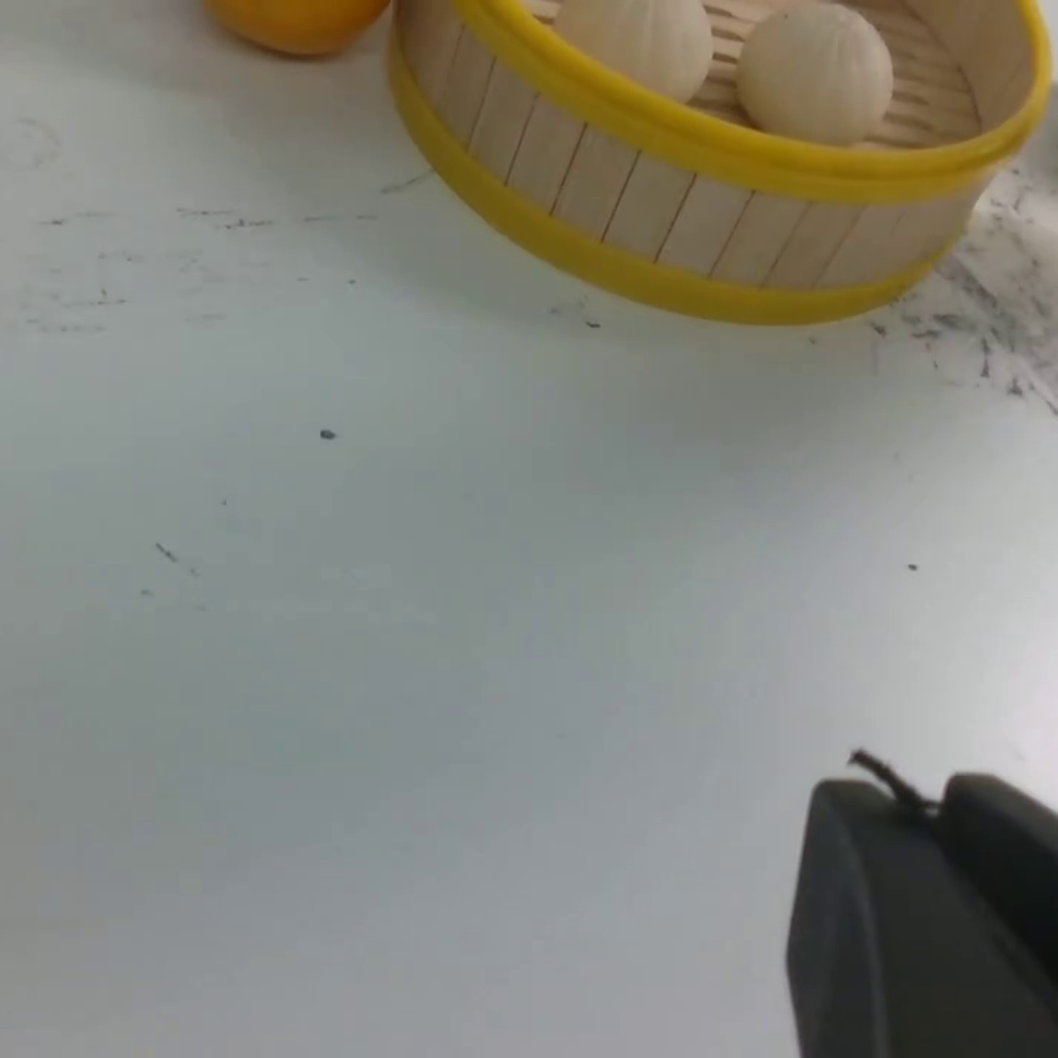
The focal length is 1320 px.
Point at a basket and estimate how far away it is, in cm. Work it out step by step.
Location: (739, 225)
Opposite edges: (431, 162), (1005, 162)
Apparent size = 1005 - 431 = 574 px
Real size ≈ 18.1 cm
Depth = focal length * real size / apparent size = 1320 * 18.1 / 574 = 41.6 cm
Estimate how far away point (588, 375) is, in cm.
41.0
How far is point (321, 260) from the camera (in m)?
0.414
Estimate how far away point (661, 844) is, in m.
0.323
